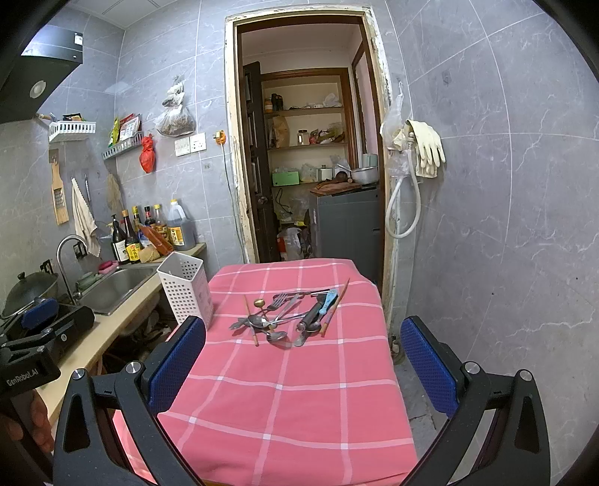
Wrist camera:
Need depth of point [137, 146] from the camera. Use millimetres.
892
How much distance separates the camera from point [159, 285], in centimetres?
70.1
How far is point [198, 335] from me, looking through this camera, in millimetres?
95
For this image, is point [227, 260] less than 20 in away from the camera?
no
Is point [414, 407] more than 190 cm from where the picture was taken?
no
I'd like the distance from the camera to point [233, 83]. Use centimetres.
83.5
